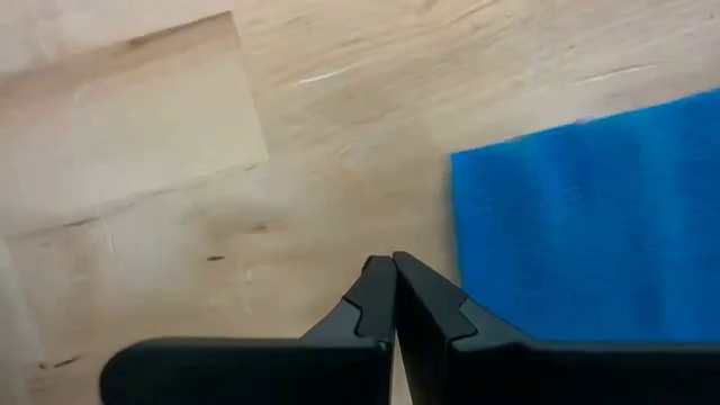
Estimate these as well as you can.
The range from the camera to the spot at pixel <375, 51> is 11.0 cm.
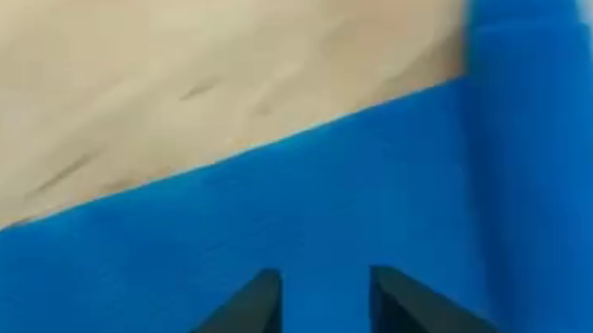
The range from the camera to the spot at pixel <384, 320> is 9.1 cm.
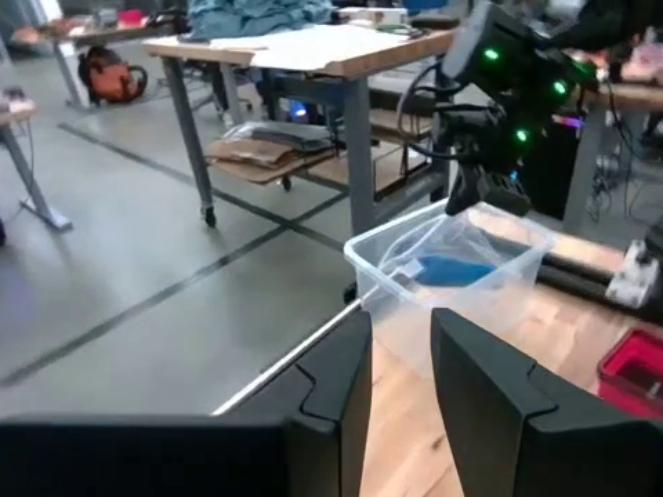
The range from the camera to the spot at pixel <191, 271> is 244.2 cm.
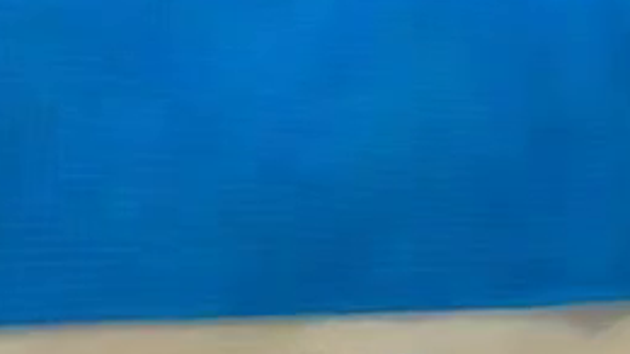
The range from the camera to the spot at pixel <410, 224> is 20.6 cm.
